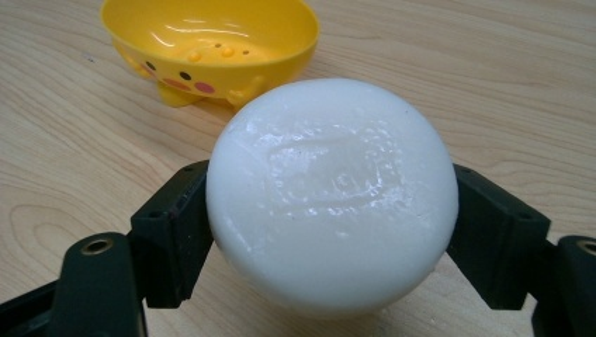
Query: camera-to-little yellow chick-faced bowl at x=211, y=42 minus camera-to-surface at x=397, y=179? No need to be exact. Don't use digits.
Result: Thirteen centimetres
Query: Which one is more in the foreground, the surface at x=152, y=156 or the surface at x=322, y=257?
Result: The surface at x=322, y=257
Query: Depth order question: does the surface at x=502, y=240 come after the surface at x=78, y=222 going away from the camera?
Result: No
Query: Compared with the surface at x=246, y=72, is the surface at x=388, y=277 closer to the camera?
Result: Yes
